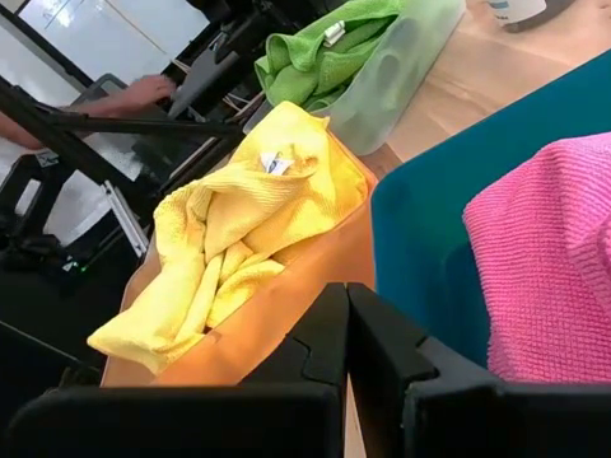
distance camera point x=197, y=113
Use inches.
44.4
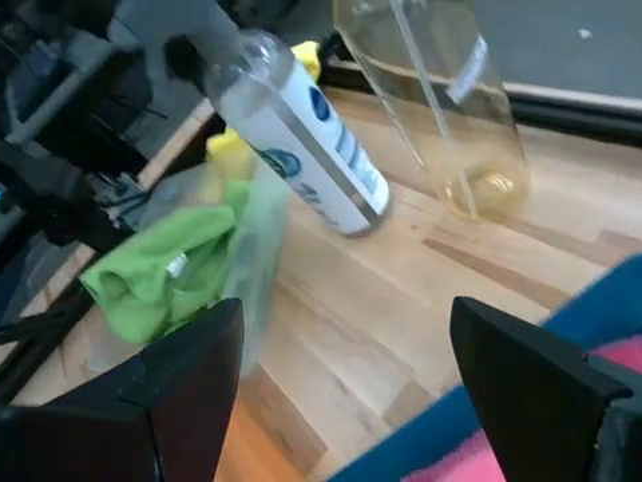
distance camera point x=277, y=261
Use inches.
18.8
